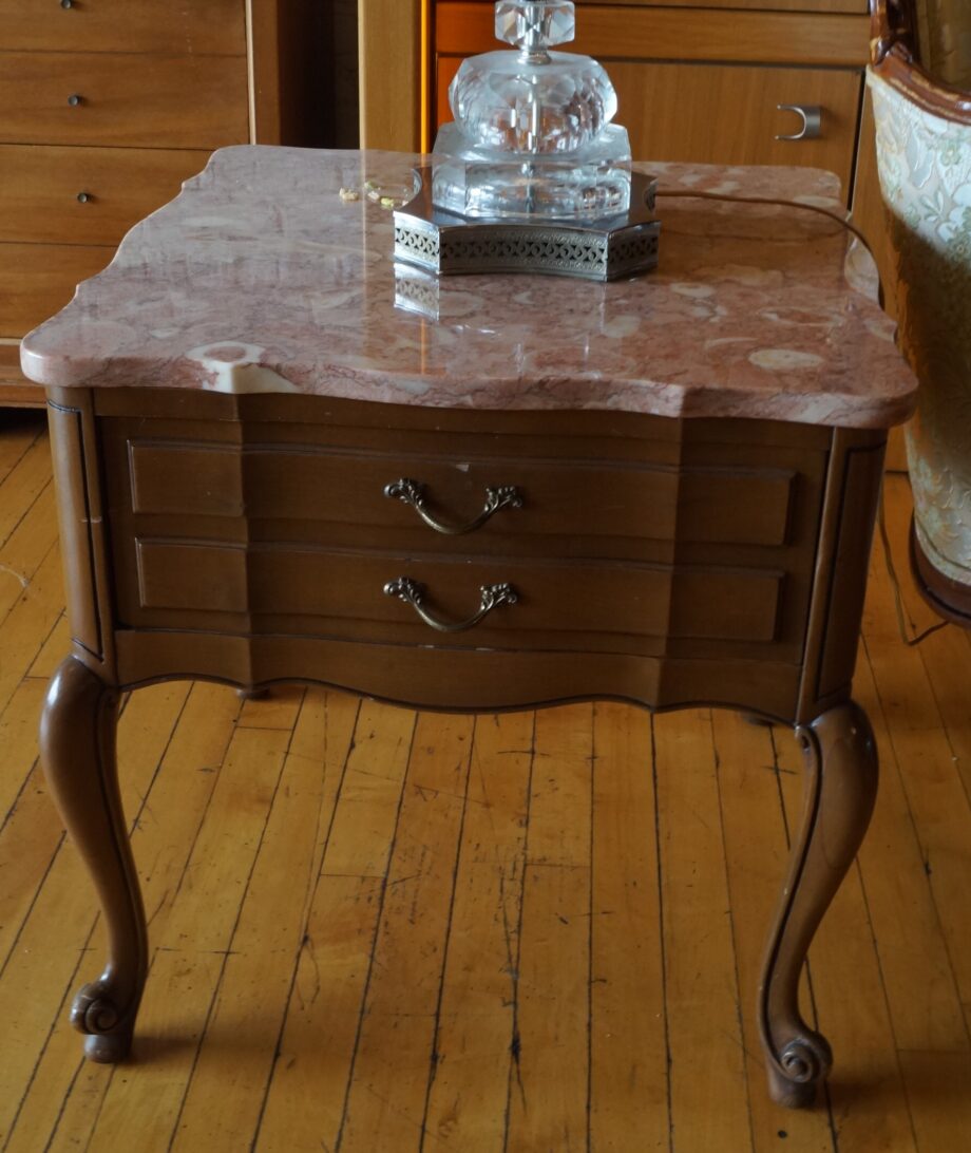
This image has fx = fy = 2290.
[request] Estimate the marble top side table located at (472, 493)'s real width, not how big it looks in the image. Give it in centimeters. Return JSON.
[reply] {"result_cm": 52.4}
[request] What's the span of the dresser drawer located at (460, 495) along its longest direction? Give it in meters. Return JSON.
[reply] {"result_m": 0.412}
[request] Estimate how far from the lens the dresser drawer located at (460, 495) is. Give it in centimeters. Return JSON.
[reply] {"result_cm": 144.0}
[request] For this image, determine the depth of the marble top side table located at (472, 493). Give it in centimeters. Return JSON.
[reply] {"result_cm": 143.9}
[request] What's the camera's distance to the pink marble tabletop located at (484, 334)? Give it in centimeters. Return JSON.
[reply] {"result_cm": 146.7}
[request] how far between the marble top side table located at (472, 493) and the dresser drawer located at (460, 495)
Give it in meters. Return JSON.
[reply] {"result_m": 0.007}
